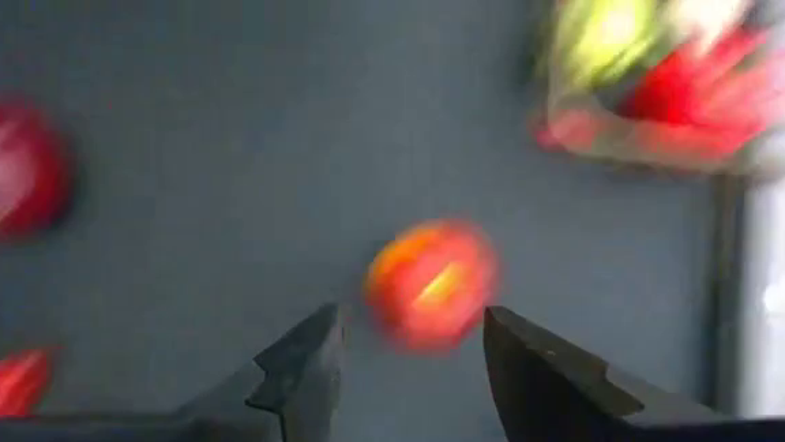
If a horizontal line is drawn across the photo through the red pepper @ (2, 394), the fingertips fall above it.
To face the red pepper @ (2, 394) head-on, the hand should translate 0.26 m left and 0.14 m down.
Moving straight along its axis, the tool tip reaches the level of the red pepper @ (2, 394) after 0.14 m.
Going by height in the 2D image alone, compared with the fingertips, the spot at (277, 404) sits lower.
